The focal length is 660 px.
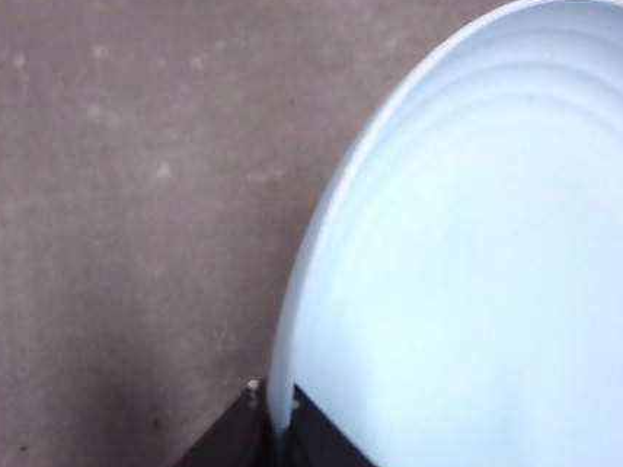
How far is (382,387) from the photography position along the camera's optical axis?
162mm

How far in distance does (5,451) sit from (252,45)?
0.396 metres

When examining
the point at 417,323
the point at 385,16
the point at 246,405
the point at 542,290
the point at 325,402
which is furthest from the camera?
the point at 385,16

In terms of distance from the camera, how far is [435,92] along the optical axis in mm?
170

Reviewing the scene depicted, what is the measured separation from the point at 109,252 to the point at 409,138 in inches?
12.86

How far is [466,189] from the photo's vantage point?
0.182 metres

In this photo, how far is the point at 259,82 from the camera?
0.574 metres

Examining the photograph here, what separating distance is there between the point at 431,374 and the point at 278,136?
390 mm

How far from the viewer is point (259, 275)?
0.457m

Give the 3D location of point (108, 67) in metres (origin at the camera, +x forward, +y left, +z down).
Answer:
(0.556, 0.170, -0.139)

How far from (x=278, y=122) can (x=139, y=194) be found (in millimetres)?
135

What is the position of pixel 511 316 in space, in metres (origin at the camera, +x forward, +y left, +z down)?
(0.188, -0.056, 0.023)

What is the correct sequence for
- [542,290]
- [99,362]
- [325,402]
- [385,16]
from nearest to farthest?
[325,402] < [542,290] < [99,362] < [385,16]

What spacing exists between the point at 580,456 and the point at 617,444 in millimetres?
16

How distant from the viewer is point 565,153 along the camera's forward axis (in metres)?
0.198

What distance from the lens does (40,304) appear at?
0.417m

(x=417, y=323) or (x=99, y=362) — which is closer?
(x=417, y=323)

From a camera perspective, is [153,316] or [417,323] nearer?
[417,323]

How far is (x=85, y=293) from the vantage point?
42.7 centimetres

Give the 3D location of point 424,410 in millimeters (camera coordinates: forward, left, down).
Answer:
(170, -29, 46)

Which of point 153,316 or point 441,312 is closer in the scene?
point 441,312

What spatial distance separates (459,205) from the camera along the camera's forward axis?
18.0cm

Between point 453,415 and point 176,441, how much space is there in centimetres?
24.6
